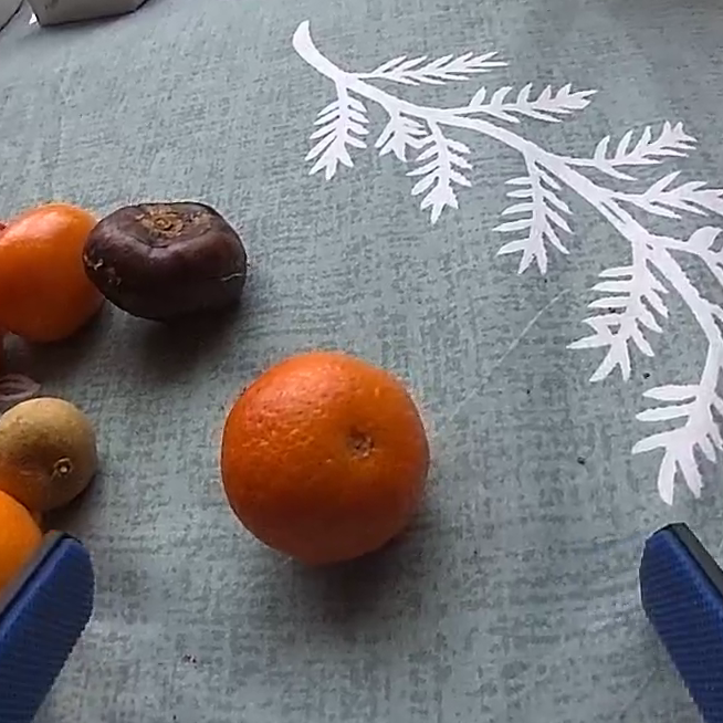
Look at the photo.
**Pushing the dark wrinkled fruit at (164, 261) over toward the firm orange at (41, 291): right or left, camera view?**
left

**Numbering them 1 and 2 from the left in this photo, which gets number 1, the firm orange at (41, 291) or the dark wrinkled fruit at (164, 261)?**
the firm orange

